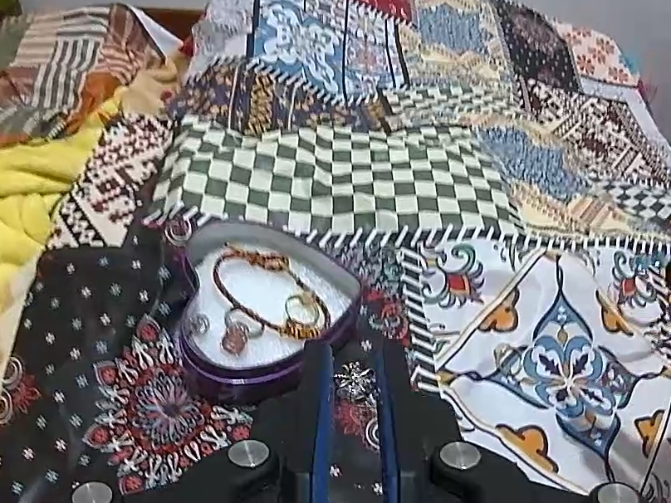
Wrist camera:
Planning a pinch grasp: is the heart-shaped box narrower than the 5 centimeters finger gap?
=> no
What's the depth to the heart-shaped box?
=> around 25.3 centimeters
